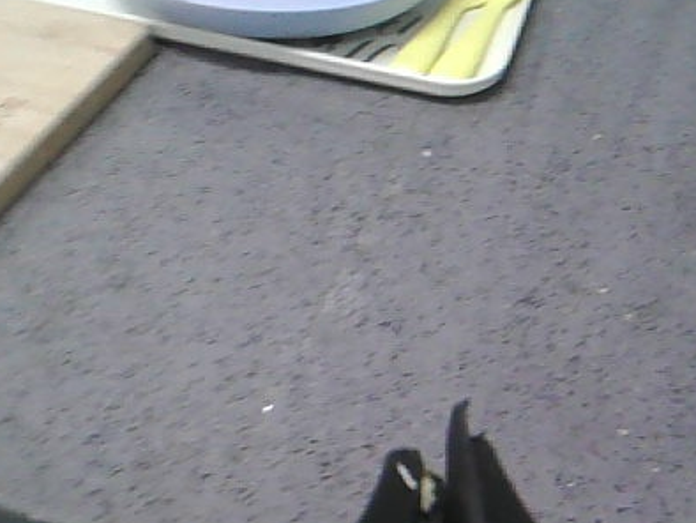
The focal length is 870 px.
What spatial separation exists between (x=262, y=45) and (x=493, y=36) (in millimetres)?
138

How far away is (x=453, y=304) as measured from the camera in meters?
0.367

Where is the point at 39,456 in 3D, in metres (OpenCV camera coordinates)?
(-0.108, 0.069, 0.319)

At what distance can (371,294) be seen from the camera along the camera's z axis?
372 mm

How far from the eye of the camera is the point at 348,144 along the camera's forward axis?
1.468 ft

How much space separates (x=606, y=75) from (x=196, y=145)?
0.780 feet

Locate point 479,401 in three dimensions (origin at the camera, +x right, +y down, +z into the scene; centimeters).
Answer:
(5.1, 5.4, 33.2)

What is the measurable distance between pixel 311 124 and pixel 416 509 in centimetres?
38.0

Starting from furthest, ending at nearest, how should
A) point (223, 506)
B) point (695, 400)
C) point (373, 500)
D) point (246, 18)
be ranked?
point (246, 18), point (695, 400), point (223, 506), point (373, 500)

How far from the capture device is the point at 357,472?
310 mm

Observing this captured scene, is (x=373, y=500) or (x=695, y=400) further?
(x=695, y=400)

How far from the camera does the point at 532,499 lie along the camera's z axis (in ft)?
0.992

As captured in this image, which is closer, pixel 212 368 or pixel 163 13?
pixel 212 368

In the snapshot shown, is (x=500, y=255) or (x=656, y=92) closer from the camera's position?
(x=500, y=255)

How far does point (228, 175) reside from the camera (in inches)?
16.85

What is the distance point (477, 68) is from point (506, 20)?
0.059 m

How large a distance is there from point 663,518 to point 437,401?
9.1 centimetres

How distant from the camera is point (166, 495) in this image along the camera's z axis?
306 mm

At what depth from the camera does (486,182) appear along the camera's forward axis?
0.427m

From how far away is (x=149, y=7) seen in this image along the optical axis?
0.495 meters

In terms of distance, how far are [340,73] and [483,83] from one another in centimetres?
7.9

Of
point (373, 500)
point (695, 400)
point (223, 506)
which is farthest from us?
point (695, 400)

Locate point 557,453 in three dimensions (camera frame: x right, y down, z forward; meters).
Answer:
(0.077, 0.071, 0.316)
